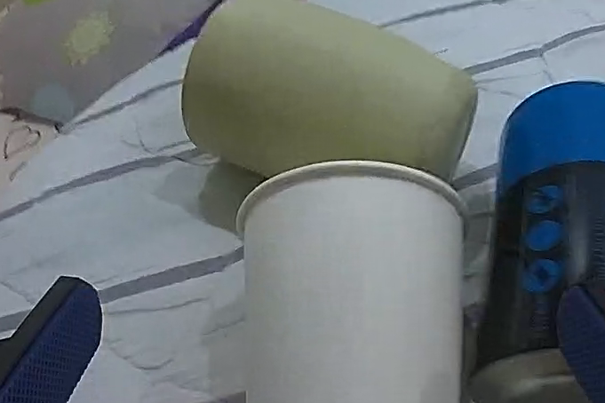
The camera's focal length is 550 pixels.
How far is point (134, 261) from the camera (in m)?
0.213
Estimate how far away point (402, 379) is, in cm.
11.8
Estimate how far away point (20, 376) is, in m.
0.073
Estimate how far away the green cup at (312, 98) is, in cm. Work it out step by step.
Real size ≈ 11.2 cm
Edge pixels: (188, 57), (463, 148)
Size in pixels = √((463 − 188)² + (148 − 57)²) = 290 px
Distance = focal length × real size ÷ size in pixels = 550 × 11.2 ÷ 290 = 21.2 cm
